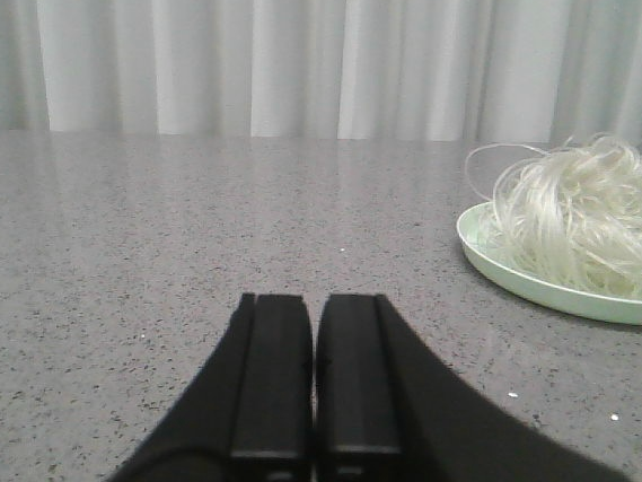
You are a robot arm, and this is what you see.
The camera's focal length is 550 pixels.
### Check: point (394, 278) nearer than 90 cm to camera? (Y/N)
Y

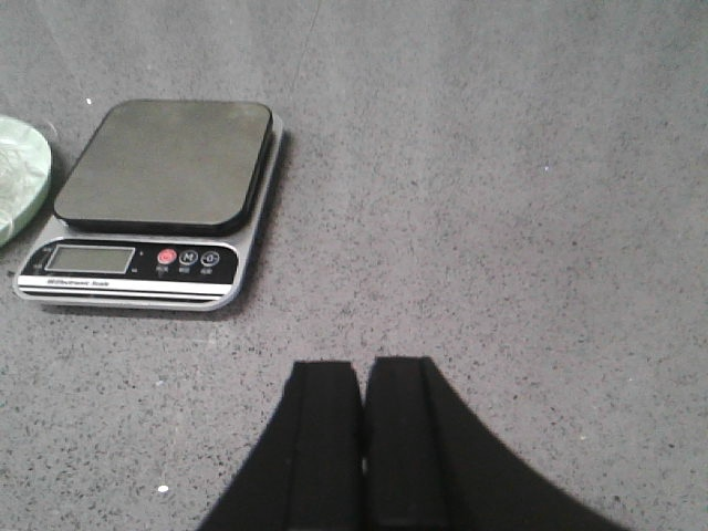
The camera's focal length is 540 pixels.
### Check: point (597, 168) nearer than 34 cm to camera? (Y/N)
N

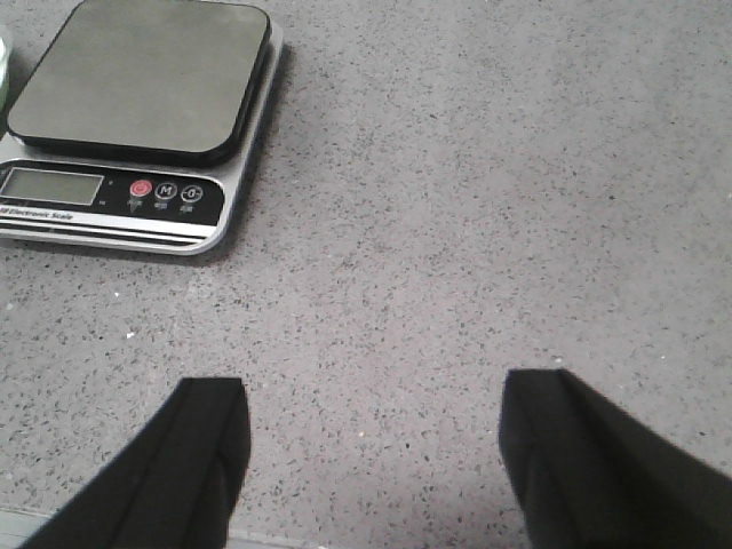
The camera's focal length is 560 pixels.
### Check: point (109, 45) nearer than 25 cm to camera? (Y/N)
N

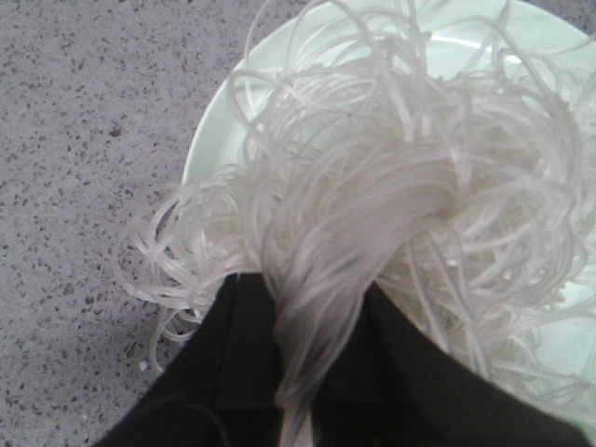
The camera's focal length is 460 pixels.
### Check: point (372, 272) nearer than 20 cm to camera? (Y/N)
Y

